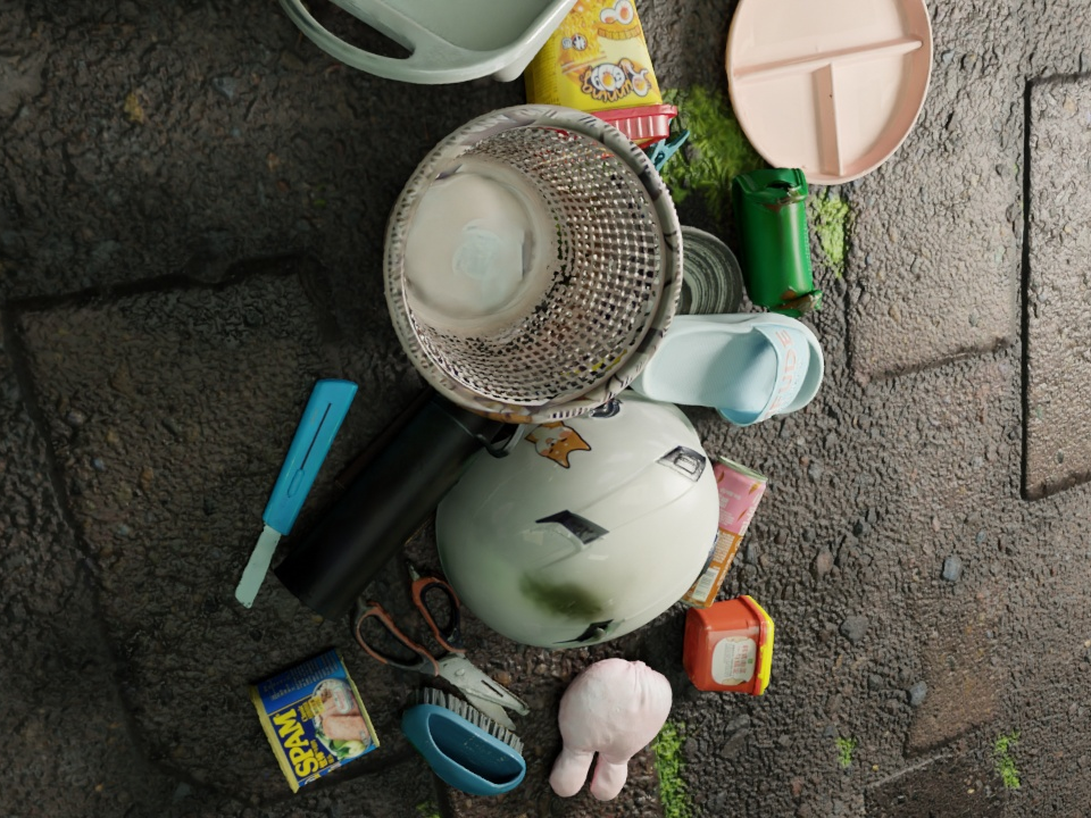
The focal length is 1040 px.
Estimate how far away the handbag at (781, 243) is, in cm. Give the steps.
Edges: (767, 168), (785, 315)
True size across the line of sight ≈ 13.6 cm
Size in the image = √((785 − 767)² + (315 − 168)²) = 148 px
Distance = focal length × true size ÷ size in the image = 1040 × 13.6 ÷ 148 = 95.6 cm
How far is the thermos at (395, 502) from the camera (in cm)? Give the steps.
Edges: (469, 411), (294, 596)
True size across the line of sight ≈ 21.3 cm
Size in the image = √((469 − 294)² + (596 − 411)²) = 255 px
Distance = focal length × true size ÷ size in the image = 1040 × 21.3 ÷ 255 = 86.9 cm
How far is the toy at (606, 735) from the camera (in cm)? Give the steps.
Edges: (644, 663), (558, 796)
True size across the line of sight ≈ 16.2 cm
Size in the image = √((644 − 558)² + (796 − 663)²) = 158 px
Distance = focal length × true size ÷ size in the image = 1040 × 16.2 ÷ 158 = 106.6 cm
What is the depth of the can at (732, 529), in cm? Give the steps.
Edges: (739, 463), (707, 607)
True size across the line of sight ≈ 14.9 cm
Size in the image = √((739 − 707)² + (607 − 463)²) = 148 px
Distance = focal length × true size ÷ size in the image = 1040 × 14.9 ÷ 148 = 104.7 cm
